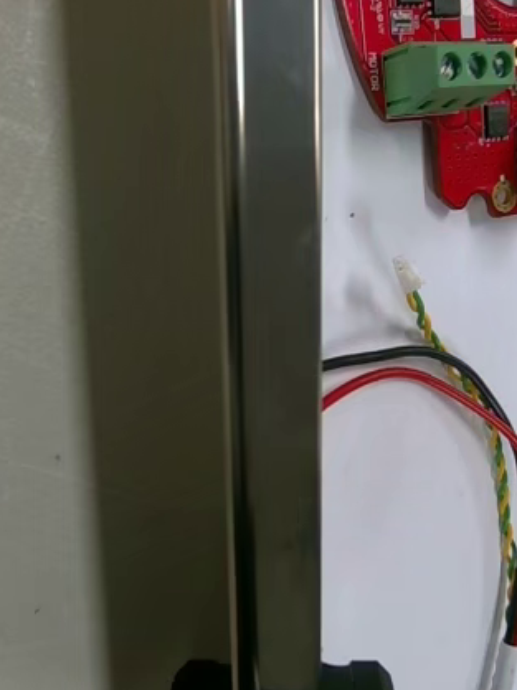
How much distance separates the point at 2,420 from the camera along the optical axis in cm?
8.4

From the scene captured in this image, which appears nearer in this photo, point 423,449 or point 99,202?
point 99,202

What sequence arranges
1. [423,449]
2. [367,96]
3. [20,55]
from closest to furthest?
[20,55] < [367,96] < [423,449]

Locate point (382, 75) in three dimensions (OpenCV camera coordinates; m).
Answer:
(0.020, -0.044, 0.107)

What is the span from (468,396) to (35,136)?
9.2 centimetres

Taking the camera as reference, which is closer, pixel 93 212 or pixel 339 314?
pixel 93 212

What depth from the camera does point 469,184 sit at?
121mm

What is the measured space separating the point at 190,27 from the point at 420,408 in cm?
7.9

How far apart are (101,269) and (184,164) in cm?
1.9

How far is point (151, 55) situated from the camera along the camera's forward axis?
8.9 centimetres

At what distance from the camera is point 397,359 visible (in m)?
0.123

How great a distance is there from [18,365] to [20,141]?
0.028 meters

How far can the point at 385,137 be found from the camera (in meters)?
0.114

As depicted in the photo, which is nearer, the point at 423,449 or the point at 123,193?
the point at 123,193

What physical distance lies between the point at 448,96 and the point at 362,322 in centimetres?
4.0

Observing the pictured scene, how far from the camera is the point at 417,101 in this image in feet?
0.340

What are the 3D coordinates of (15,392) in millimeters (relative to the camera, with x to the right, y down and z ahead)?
(-31, 6, 85)

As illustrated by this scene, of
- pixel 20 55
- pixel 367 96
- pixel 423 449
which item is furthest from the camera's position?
pixel 423 449

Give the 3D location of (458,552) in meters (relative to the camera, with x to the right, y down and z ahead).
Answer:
(0.044, 0.046, 0.142)

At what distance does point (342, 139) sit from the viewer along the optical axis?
0.109m

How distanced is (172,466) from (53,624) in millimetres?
28

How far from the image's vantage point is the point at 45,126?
8.3 centimetres

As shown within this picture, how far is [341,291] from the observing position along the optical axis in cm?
11.3
